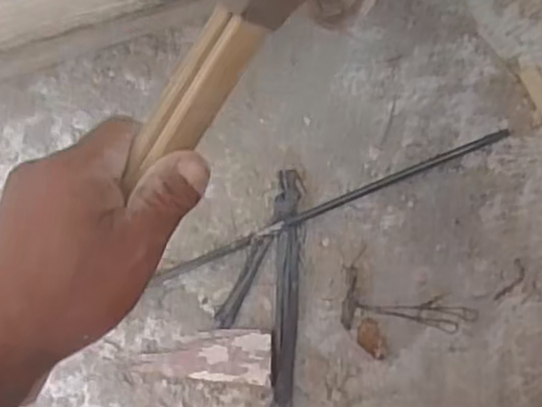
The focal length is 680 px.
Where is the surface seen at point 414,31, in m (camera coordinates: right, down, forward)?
(0.091, -0.109, 0.431)

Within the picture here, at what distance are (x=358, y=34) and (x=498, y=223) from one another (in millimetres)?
152

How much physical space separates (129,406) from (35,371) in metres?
0.234

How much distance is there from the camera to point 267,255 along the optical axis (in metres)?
0.462

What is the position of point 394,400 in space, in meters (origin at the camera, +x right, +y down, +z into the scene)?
(0.085, 0.135, 0.472)

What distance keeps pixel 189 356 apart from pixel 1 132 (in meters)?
0.202

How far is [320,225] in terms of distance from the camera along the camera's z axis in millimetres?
456

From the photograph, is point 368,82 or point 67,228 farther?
point 368,82

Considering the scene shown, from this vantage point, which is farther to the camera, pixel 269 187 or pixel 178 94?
pixel 269 187

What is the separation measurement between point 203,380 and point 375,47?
255mm

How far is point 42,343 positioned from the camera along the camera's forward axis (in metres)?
0.264

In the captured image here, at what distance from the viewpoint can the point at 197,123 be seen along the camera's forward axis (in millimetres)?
298

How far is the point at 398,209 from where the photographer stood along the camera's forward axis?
44.9 centimetres

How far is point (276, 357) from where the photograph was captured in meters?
0.463

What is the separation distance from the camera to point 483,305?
45.5cm

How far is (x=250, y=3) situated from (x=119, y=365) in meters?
0.308

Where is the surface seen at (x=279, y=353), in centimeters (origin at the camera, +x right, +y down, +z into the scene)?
(0.6, 10.2, 46.4)

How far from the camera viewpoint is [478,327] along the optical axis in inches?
18.08

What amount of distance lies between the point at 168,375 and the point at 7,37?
0.822 feet

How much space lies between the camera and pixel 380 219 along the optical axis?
452 mm

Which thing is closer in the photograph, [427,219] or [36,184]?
[36,184]
